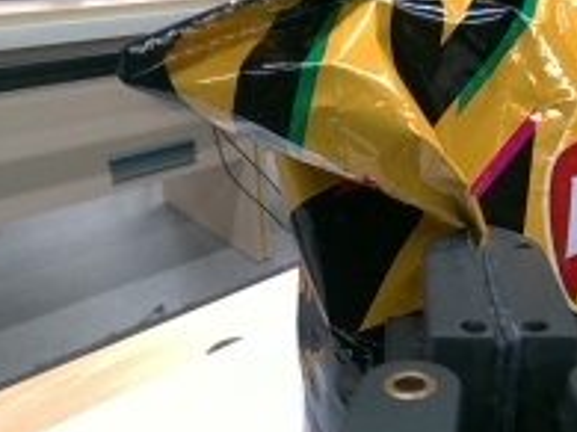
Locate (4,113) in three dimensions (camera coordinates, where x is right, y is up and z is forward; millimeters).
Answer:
(-556, 202, 1426)

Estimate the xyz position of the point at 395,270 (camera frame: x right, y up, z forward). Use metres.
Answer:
(0.021, -0.011, 0.125)

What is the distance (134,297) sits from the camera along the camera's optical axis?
70.38 inches

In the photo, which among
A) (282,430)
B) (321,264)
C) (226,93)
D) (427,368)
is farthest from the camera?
(282,430)

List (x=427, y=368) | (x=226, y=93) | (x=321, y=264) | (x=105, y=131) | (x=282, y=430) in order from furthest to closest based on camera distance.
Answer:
(x=105, y=131) → (x=282, y=430) → (x=321, y=264) → (x=226, y=93) → (x=427, y=368)

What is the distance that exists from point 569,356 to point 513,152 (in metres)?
0.053

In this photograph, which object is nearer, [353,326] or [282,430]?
[353,326]

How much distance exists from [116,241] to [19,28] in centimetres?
86.6

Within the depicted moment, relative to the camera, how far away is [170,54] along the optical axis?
0.355ft

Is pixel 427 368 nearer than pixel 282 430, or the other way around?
pixel 427 368

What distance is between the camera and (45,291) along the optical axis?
183.3 cm

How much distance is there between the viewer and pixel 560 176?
0.118 m

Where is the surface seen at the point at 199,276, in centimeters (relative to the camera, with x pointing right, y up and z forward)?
(-23.6, -17.1, 186.1)

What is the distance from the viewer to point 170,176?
167.2cm

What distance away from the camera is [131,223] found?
219.0 cm

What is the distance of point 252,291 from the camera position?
0.654 metres

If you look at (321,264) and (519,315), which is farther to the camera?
(321,264)

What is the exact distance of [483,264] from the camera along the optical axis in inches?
3.69

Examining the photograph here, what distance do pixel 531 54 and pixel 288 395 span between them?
407mm

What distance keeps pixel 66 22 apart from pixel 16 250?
90.1 centimetres

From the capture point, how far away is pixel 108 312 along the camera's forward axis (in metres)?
1.729

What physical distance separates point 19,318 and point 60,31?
2.461 feet

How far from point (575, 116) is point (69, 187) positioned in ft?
5.004
